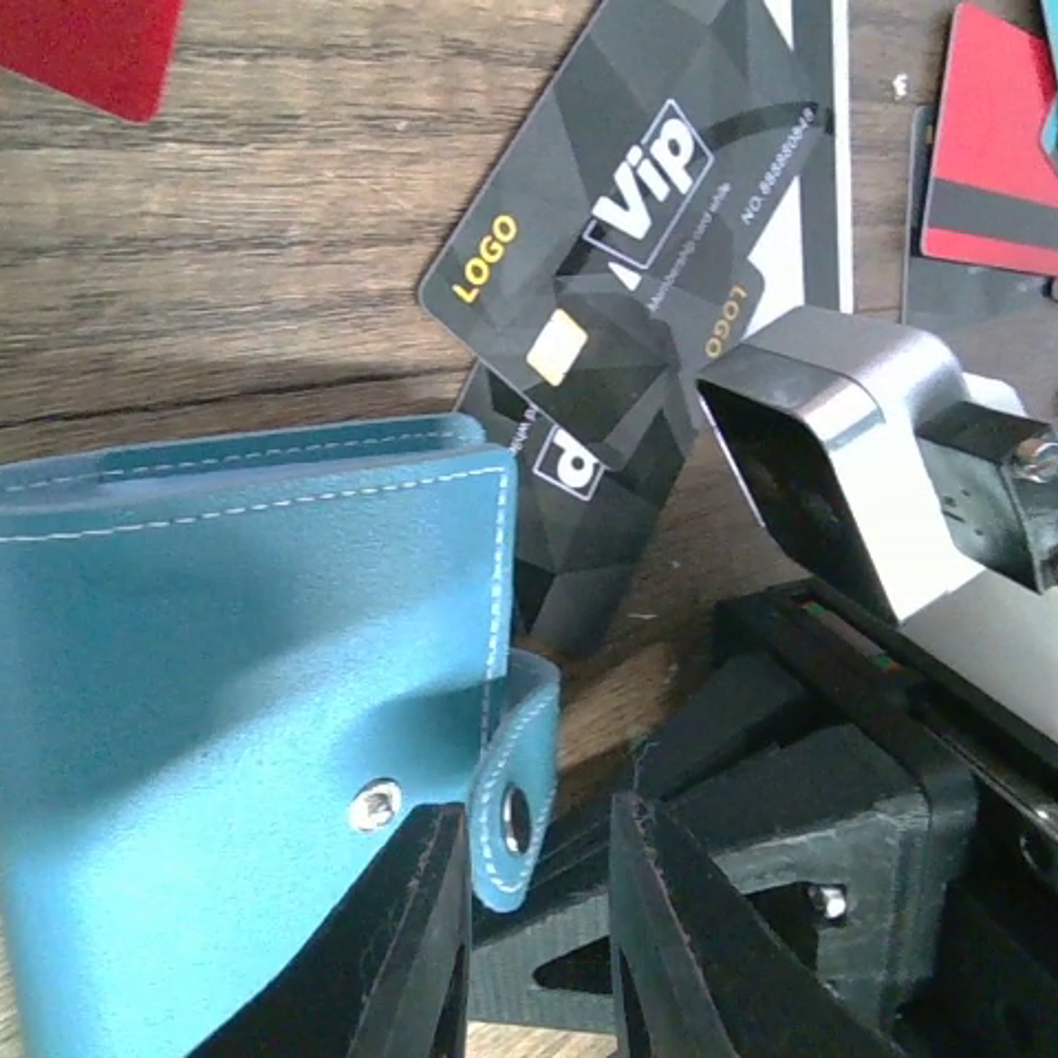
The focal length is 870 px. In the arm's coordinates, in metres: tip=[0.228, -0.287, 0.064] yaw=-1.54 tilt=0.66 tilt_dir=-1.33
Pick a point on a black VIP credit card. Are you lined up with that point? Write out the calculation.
Black VIP credit card: at (598, 276)
Spot straight below the gripper: (388, 722)
Gap right in the image ≈ 0.055 m
Gap up in the image ≈ 0.059 m
Image right, in the arm's axes = (cos(yaw), sin(yaw)) = (cos(-1.54), sin(-1.54)) = (0.031, -1.000)
Image up, in the arm's axes = (-sin(yaw), cos(yaw)) = (1.000, 0.031)
Move = gap right × image right + gap up × image up = 0.055 × (0.031, -1.000) + 0.059 × (1.000, 0.031) = (0.061, -0.053) m
Goal = tip + move = (0.228, -0.287) + (0.061, -0.053) = (0.289, -0.340) m
Length of the move = √(0.061² + (-0.053)²) = 0.081 m
Lined up (within 0.02 m)? 0.081 ≥ 0.02, so no
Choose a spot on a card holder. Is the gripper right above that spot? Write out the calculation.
Card holder: at (230, 644)
Spot straight below the gripper: (388, 722)
Gap right in the image ≈ -0.021 m
Gap up in the image ≈ 0.019 m
Image right, in the arm's axes = (cos(yaw), sin(yaw)) = (cos(-1.54), sin(-1.54)) = (0.031, -1.000)
Image up, in the arm's axes = (-sin(yaw), cos(yaw)) = (1.000, 0.031)
Move = gap right × image right + gap up × image up = -0.021 × (0.031, -1.000) + 0.019 × (1.000, 0.031) = (0.018, 0.022) m
Goal = tip + move = (0.228, -0.287) + (0.018, 0.022) = (0.246, -0.265) m
Length of the move = √(0.018² + 0.022²) = 0.028 m
Lined up (within 0.02 m)? 0.028 ≥ 0.02, so no
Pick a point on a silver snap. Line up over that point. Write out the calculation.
Silver snap: at (378, 803)
Spot straight below the gripper: (388, 722)
Gap right in the image ≈ -0.002 m
Gap up in the image ≈ -0.013 m
Image right, in the arm's axes = (cos(yaw), sin(yaw)) = (cos(-1.54), sin(-1.54)) = (0.031, -1.000)
Image up, in the arm's axes = (-sin(yaw), cos(yaw)) = (1.000, 0.031)
Move = gap right × image right + gap up × image up = -0.002 × (0.031, -1.000) + (-0.013) × (1.000, 0.031) = (-0.013, 0.002) m
Goal = tip + move = (0.228, -0.287) + (-0.013, 0.002) = (0.215, -0.285) m
Length of the move = √((-0.013)² + 0.002²) = 0.013 m
Lined up already (within 0.02 m)? 0.013 < 0.02, so yes
